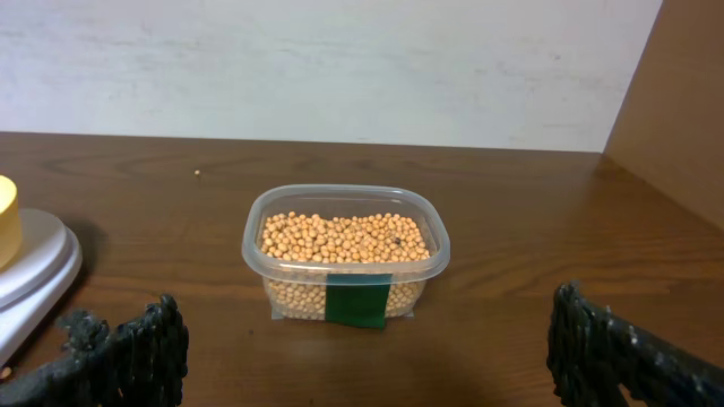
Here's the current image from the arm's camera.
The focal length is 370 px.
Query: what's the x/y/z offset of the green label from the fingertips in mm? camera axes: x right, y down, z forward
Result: -2, 38, 174
